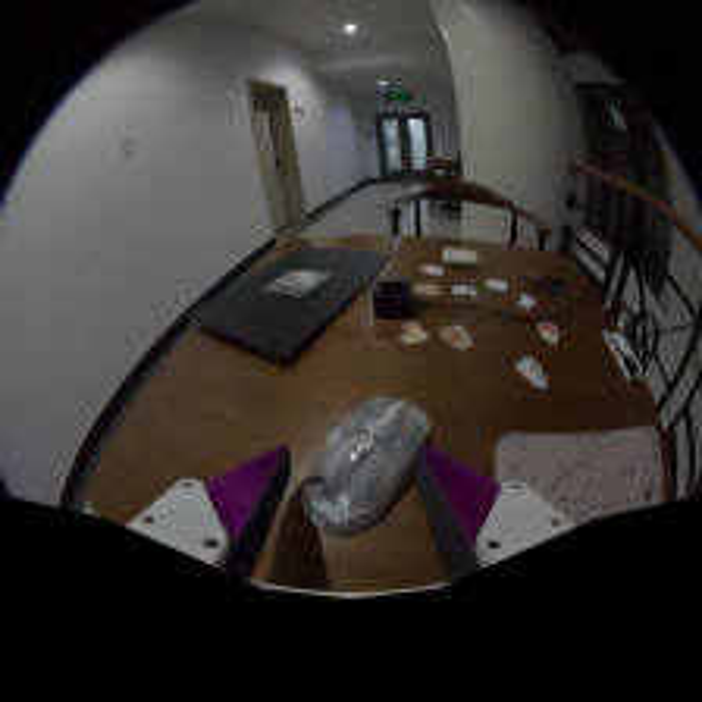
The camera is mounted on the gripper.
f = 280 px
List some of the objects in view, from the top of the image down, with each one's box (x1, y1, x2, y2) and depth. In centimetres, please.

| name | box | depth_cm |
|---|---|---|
| wooden chair | [385, 182, 552, 251] | 106.2 |
| white small box | [442, 248, 479, 270] | 45.9 |
| black laptop | [191, 248, 392, 364] | 38.0 |
| black power adapter | [373, 282, 417, 320] | 34.2 |
| small sticker | [539, 323, 561, 345] | 29.8 |
| small sticker | [398, 323, 429, 345] | 32.7 |
| small sticker | [439, 326, 473, 351] | 31.3 |
| small sticker | [514, 357, 548, 389] | 26.1 |

